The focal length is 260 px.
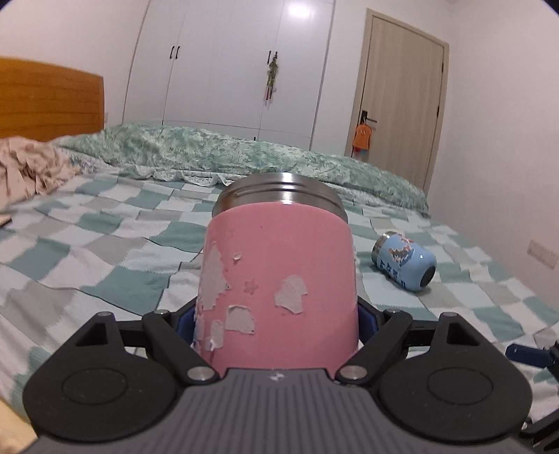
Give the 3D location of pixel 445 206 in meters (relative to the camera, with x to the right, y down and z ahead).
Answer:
(1.530, -0.244, 2.031)

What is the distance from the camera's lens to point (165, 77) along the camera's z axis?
185.7 centimetres

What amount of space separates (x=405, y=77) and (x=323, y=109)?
0.90m

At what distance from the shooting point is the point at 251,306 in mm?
100

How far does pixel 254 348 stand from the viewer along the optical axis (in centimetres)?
9.2

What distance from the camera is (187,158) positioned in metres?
1.01

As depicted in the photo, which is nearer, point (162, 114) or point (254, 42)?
point (254, 42)

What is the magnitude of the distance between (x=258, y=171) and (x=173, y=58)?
1.77 metres

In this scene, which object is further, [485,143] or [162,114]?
[162,114]

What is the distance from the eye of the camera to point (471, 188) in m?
1.69

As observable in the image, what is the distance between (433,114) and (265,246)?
2.69 meters

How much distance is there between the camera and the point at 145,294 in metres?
0.29

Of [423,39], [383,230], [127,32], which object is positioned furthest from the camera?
[423,39]

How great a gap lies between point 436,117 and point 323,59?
1221mm

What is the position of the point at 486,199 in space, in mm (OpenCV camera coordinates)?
(1583, -255, 1505)

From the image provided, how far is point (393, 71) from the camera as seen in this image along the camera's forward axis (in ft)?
6.18

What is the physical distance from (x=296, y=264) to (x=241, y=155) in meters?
1.01

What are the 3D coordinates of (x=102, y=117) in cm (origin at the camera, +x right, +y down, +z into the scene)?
(-135.3, -88.8, 152.8)

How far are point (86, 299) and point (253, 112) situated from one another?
2076mm

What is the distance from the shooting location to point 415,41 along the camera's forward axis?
5.737 feet

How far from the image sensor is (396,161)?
2175 mm

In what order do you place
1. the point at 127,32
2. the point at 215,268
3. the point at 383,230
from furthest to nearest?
1. the point at 127,32
2. the point at 383,230
3. the point at 215,268

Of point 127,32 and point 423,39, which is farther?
point 423,39
